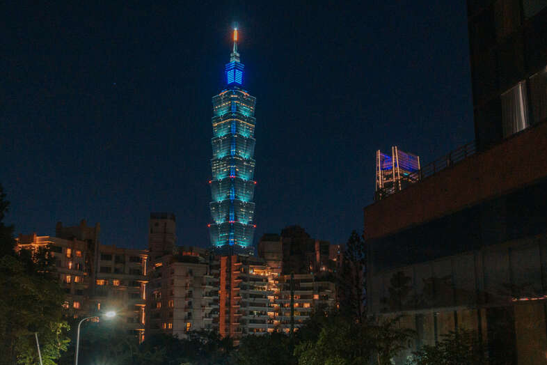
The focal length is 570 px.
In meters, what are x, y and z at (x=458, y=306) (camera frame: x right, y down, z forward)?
(7.87, 5.29, 24.41)

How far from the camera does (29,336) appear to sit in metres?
29.2

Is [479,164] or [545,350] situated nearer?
[545,350]

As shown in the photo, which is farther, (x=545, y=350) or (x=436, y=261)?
(x=436, y=261)

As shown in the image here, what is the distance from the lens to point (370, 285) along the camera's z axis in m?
31.5

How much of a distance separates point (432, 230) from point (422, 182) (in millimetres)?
2676

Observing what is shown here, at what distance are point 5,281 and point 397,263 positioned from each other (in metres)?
18.7

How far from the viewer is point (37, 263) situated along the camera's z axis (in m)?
39.6

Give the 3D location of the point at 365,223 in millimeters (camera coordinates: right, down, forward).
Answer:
(5168, 2340, 32503)

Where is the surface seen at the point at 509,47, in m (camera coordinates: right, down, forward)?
(10.04, -5.73, 25.21)

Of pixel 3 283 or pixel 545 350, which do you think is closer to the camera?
pixel 545 350

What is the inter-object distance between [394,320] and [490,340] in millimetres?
4617

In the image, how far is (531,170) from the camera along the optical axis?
21340 mm

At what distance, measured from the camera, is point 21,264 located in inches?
1010

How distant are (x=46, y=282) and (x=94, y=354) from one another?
4972 cm

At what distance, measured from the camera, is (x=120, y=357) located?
72.4m

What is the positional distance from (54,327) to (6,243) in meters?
9.44

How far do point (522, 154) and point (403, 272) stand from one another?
920cm

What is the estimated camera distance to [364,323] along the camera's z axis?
27208 mm

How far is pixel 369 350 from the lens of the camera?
2537 cm

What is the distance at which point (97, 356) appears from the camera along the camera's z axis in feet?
235
